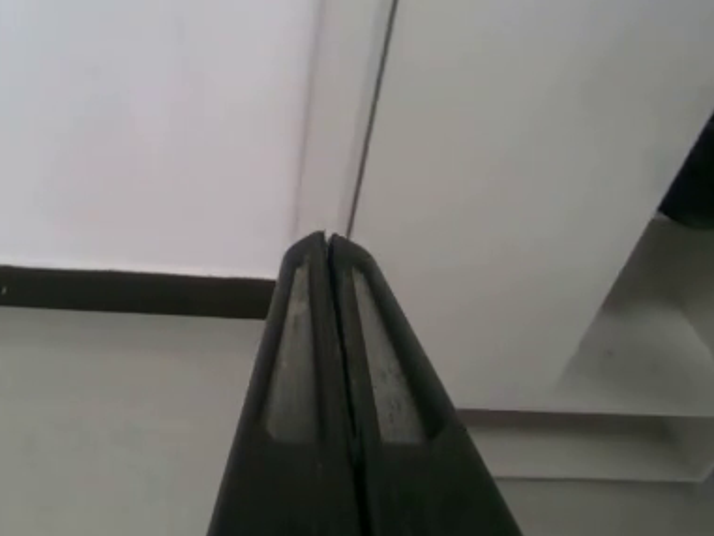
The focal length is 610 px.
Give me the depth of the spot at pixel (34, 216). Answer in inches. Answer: 24.9 inches
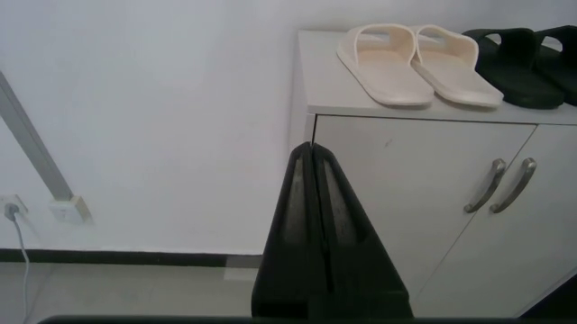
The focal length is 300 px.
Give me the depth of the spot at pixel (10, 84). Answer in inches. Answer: 20.0 inches
